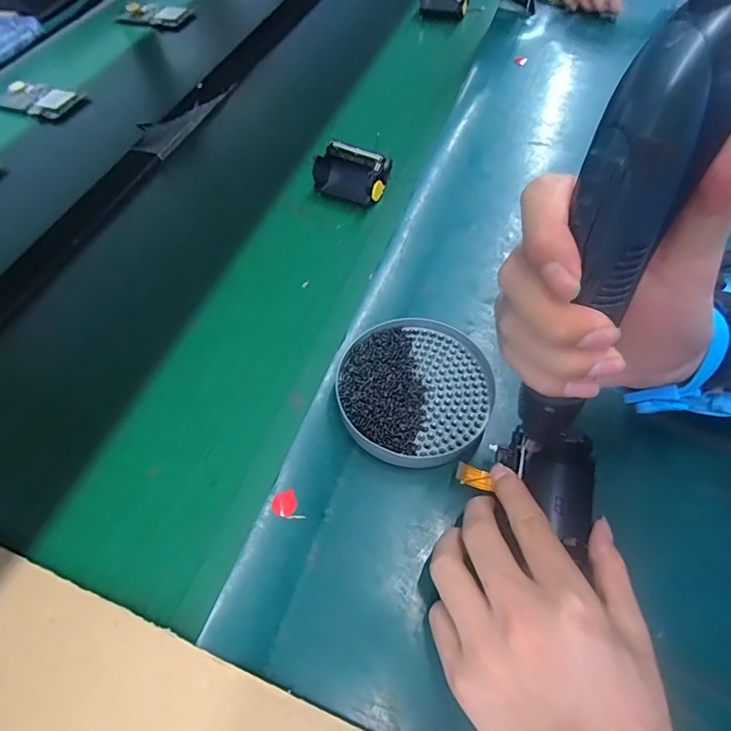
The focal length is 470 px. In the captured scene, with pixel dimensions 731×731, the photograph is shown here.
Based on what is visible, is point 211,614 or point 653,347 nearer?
point 653,347

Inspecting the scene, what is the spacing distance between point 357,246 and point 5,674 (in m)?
0.396

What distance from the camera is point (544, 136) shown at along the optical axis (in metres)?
0.534

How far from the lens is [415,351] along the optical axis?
14.49 inches

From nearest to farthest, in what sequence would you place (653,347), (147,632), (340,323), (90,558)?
(653,347) → (147,632) → (90,558) → (340,323)

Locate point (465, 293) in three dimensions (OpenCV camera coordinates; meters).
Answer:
(0.088, -0.062, 0.412)

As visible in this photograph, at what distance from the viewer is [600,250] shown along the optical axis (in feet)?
0.587

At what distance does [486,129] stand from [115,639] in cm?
57.3

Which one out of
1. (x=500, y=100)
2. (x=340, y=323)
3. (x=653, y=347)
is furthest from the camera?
(x=500, y=100)

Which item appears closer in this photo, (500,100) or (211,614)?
(211,614)

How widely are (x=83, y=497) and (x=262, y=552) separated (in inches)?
5.55

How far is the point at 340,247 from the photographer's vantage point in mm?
459

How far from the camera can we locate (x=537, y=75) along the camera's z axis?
0.603 meters

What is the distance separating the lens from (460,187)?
19.11 inches

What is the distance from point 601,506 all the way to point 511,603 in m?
0.136

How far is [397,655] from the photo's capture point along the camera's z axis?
0.273 meters

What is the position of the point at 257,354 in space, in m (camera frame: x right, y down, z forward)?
(-0.091, -0.010, 0.399)

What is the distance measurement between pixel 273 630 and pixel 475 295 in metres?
0.294

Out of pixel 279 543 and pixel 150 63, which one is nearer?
pixel 279 543

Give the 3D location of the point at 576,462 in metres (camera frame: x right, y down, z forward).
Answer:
(0.139, 0.064, 0.311)

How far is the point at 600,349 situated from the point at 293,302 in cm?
28.7

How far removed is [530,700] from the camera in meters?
0.212

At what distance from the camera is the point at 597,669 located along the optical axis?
20.7cm
